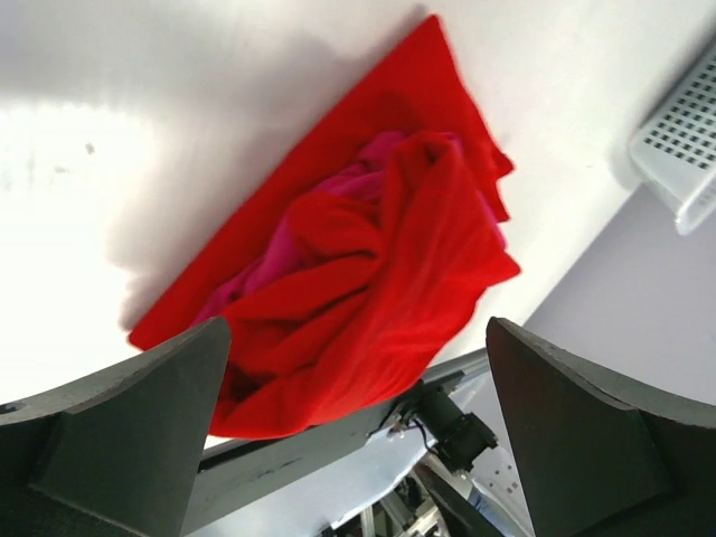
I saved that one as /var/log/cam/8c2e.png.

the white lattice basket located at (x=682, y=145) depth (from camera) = 19.3 in
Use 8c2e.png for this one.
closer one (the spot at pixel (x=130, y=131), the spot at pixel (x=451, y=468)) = the spot at pixel (x=130, y=131)
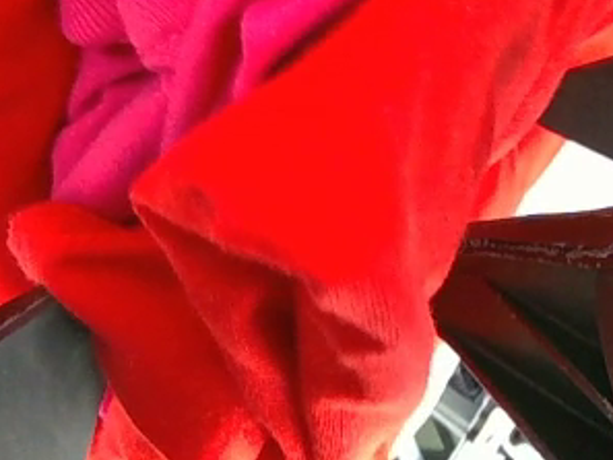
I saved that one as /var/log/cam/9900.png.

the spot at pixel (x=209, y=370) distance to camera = 4.6 in
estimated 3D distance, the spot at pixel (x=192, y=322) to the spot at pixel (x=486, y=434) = 104.9 in
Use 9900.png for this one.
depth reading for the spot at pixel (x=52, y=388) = 4.8 in
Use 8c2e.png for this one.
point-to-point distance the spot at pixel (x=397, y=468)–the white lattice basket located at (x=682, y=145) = 32.9 in
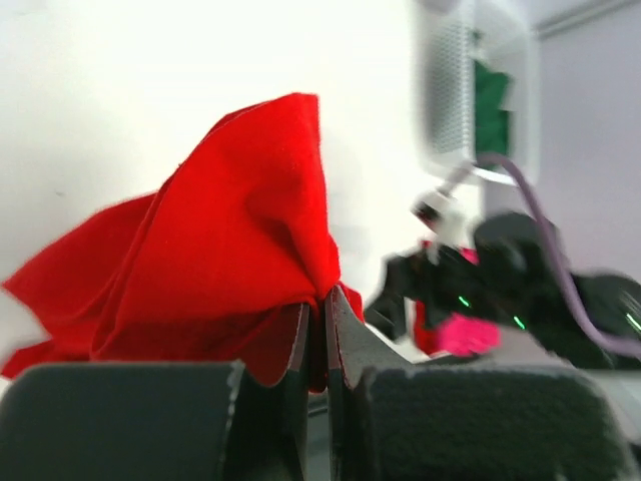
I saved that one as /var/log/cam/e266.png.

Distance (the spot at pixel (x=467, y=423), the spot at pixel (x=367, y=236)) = 25.2 in
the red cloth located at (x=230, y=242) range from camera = 5.1 in
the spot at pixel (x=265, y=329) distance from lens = 3.9 in
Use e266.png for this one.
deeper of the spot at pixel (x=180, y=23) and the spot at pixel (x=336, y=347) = the spot at pixel (x=180, y=23)
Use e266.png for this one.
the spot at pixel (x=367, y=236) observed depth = 26.2 in
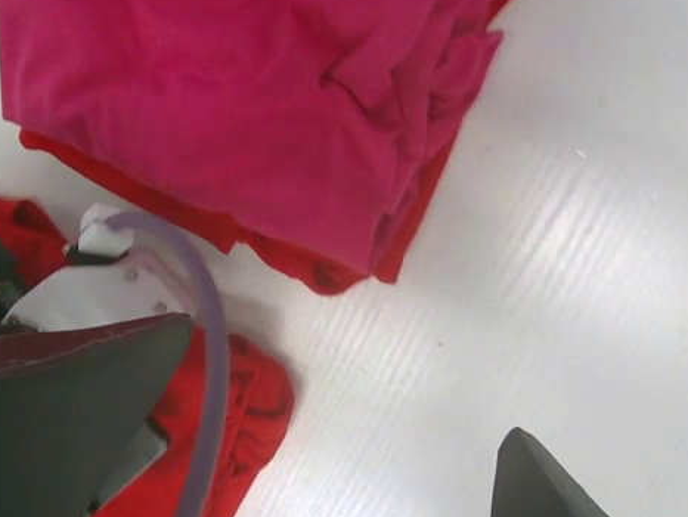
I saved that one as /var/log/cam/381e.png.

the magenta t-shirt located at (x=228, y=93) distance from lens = 10.0 in
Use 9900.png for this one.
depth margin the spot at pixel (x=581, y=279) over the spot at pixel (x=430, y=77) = 2.2 in
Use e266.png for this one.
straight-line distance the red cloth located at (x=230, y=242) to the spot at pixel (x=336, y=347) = 2.3 in
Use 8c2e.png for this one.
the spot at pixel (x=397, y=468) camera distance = 40.1 in
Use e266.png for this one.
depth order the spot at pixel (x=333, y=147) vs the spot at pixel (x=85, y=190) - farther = the spot at pixel (x=333, y=147)
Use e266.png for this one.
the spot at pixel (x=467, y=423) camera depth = 1.2 in
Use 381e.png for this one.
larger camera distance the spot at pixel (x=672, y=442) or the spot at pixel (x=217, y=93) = the spot at pixel (x=672, y=442)
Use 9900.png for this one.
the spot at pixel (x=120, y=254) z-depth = 4.7 in
